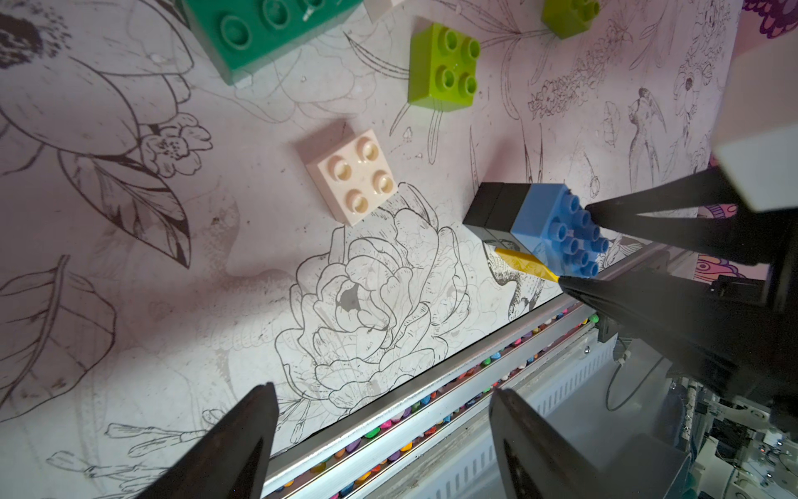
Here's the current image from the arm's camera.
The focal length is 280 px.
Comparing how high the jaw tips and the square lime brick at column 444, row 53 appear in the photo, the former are lower.
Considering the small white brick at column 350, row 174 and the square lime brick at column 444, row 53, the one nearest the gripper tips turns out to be the small white brick.
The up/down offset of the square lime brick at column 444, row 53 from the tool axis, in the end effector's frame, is 10.5 cm up.
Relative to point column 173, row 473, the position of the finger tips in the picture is higher.
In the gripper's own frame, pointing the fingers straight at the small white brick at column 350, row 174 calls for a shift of 1.6 cm left and 5.8 cm up.
